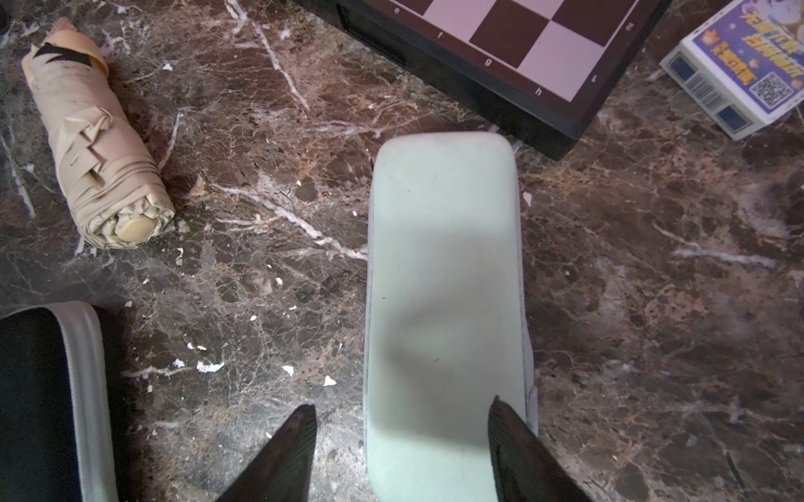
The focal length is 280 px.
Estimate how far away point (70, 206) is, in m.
0.173
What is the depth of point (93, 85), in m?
0.202
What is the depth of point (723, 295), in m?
0.156
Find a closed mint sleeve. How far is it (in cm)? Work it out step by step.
Position in the image: (443, 270)
Edge pixels: (365, 320), (525, 315)
Size in pixels = sqrt((525 - 365)**2 + (320 - 315)**2) = 160 px
Real size ~ 7.4 cm
Depth = focal length * real size / size in pixels = 280 * 7.4 / 160 = 12.9 cm
